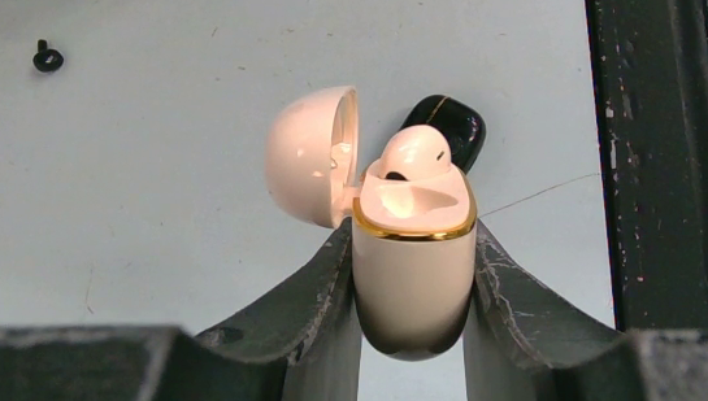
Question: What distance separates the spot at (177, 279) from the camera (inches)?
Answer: Roughly 13.9 inches.

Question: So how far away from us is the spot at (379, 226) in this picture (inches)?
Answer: Close to 3.8 inches.

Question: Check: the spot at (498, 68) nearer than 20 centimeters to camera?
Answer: No.

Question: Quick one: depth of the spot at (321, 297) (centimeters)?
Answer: About 9.6 centimeters from the camera.

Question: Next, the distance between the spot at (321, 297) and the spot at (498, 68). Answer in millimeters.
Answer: The distance is about 255 millimeters.

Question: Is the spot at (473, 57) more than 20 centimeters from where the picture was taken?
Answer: Yes.

